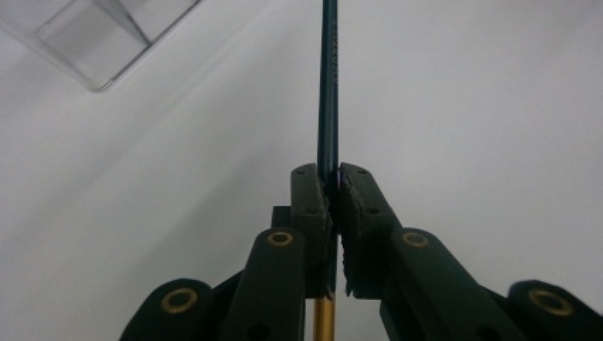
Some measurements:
1. depth from camera for the surface at column 302, row 19
In m, please. Return JSON.
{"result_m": 0.196}
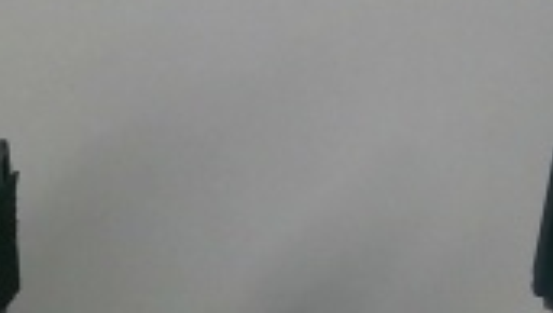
2. depth from camera for the surface at column 221, row 288
In m, please. Return JSON.
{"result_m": 0.176}
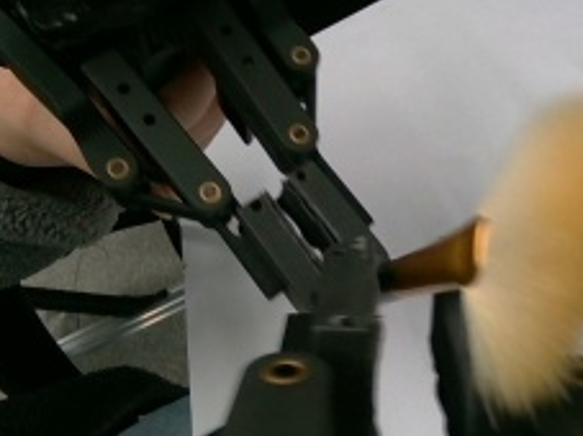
3. depth from camera for the surface at column 491, row 70
In m, please. Return JSON.
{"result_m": 0.350}
